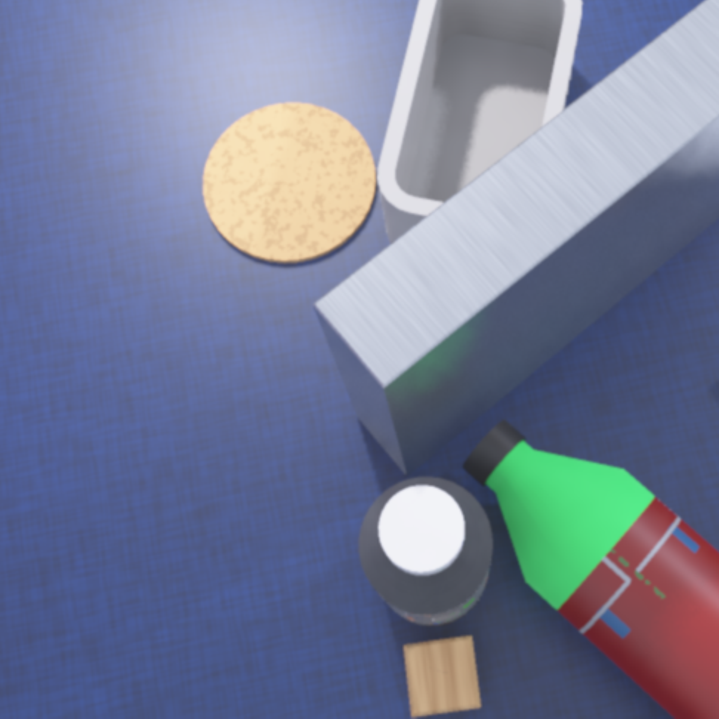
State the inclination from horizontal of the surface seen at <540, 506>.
34 degrees
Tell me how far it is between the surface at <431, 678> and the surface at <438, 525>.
12.8 centimetres
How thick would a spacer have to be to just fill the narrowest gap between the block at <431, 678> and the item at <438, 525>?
0.8 centimetres
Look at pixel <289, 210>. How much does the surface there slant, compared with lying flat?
0 degrees
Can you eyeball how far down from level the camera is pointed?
73 degrees
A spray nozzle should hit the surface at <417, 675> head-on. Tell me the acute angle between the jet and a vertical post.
2 degrees
